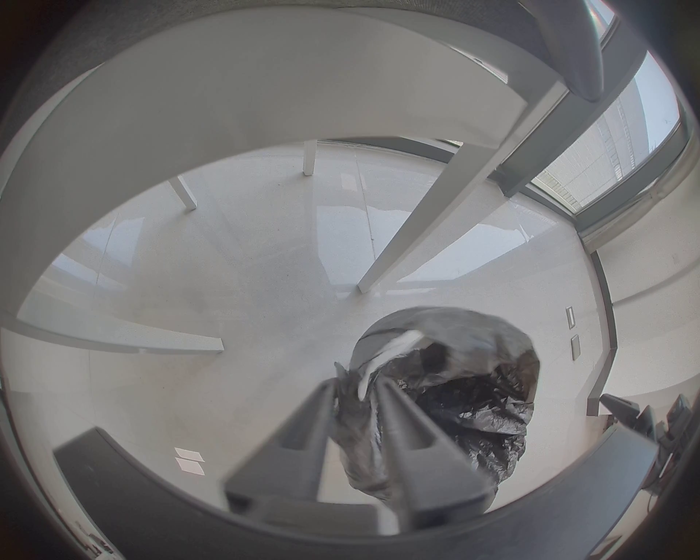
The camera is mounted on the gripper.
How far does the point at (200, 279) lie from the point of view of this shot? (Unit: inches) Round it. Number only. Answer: 14
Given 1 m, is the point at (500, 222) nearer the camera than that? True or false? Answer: True
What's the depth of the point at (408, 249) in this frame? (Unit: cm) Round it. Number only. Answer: 23
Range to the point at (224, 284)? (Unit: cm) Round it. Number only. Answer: 36
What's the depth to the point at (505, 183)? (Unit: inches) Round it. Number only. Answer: 28
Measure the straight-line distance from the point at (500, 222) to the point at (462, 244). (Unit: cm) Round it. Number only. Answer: 32
